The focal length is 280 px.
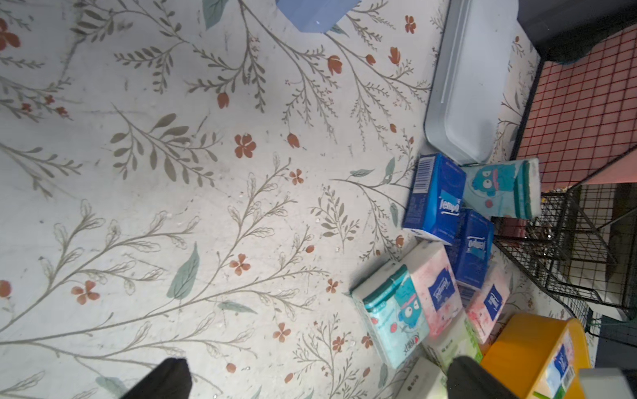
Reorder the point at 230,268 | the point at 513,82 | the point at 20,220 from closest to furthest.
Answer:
the point at 20,220 → the point at 230,268 → the point at 513,82

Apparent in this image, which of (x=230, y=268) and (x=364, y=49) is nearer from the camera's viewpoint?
(x=230, y=268)

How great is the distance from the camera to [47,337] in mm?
141

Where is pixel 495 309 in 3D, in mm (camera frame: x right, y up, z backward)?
(204, -119, -317)

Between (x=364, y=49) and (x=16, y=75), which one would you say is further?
(x=364, y=49)

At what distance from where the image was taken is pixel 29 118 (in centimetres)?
14.0

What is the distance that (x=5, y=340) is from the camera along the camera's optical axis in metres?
0.13

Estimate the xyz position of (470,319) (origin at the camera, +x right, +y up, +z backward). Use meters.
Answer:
(0.164, -0.123, -0.297)

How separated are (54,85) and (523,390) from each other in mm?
459

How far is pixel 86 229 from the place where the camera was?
0.15 m

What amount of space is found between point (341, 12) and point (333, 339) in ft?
0.80

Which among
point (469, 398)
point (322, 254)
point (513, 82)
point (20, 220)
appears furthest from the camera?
point (513, 82)

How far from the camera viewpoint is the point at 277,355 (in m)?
0.21

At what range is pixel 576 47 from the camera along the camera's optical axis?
404 mm

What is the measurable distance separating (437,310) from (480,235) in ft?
0.32

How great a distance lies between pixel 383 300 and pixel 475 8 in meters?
0.29

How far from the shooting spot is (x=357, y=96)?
0.827 feet

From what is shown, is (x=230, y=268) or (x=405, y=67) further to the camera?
(x=405, y=67)

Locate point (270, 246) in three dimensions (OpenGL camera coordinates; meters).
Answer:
(-0.037, -0.034, -0.207)

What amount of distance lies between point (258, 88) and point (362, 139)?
0.10m

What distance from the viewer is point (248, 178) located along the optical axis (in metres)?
0.20

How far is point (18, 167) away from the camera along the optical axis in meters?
0.14

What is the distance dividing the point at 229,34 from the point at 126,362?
0.21m
